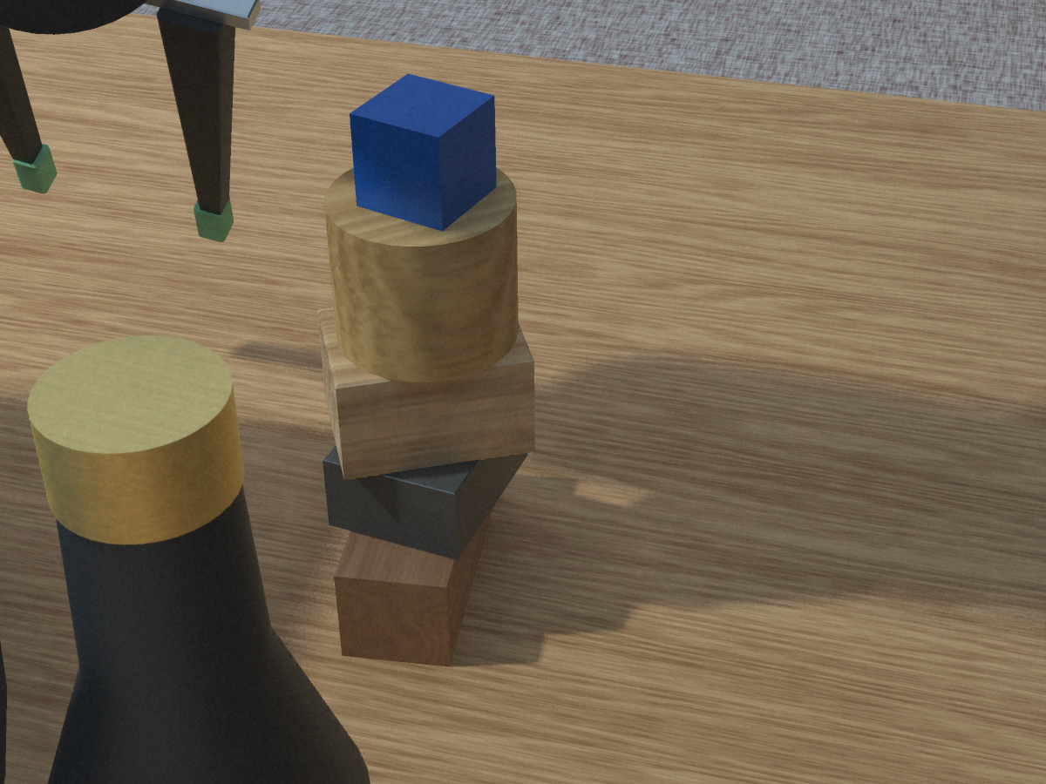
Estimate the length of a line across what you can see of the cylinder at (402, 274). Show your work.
True size: about 5.3 cm
Edges: (330, 275), (517, 273)
Size in the image = sqrt((517 - 330)^2 + (275 - 273)^2) = 187 px
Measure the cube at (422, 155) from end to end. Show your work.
True size: about 4.4 cm
Edges: (421, 76), (424, 225)
Size in the image = sqrt((424 - 421)^2 + (225 - 76)^2) = 149 px
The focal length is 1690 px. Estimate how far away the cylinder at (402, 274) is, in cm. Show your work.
Depth = focal length * true size / size in the image = 1690 * 5.3 / 187 = 47.9 cm
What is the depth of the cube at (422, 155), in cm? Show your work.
Depth = focal length * true size / size in the image = 1690 * 4.4 / 149 = 49.9 cm
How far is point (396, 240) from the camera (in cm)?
46.2
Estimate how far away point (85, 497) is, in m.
0.245
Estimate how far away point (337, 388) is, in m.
0.486
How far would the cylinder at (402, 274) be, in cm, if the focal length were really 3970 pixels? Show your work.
Depth = focal length * true size / size in the image = 3970 * 5.3 / 187 = 112.5 cm
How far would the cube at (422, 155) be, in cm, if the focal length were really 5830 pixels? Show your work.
Depth = focal length * true size / size in the image = 5830 * 4.4 / 149 = 172.2 cm
